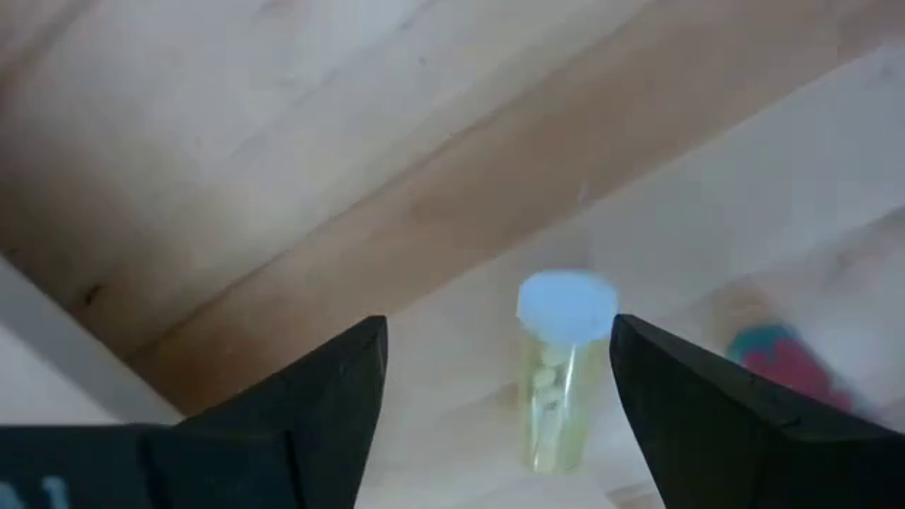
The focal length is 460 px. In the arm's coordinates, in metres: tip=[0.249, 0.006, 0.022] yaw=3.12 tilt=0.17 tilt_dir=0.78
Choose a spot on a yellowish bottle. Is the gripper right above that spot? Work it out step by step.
Yellowish bottle: at (567, 299)
Going straight down, the gripper lands at: (509, 261)
Offset right in the image ≈ 0.017 m
Offset up in the image ≈ -0.006 m
Image right, in the arm's axes = (cos(yaw), sin(yaw)) = (cos(3.12), sin(3.12)) = (-1.000, 0.022)
Image up, in the arm's axes = (-sin(yaw), cos(yaw)) = (-0.022, -1.000)
Move = offset right · image right + offset up · image up = 0.017 · (-1.000, 0.022) + (-0.006) · (-0.022, -1.000) = (-0.017, 0.006) m
New position = tip + move = (0.249, 0.006) + (-0.017, 0.006) = (0.232, 0.012) m
Distance to move = √((-0.017)² + 0.006²) = 0.018 m
Lined up (within 0.02 m)? 0.018 < 0.02, so yes
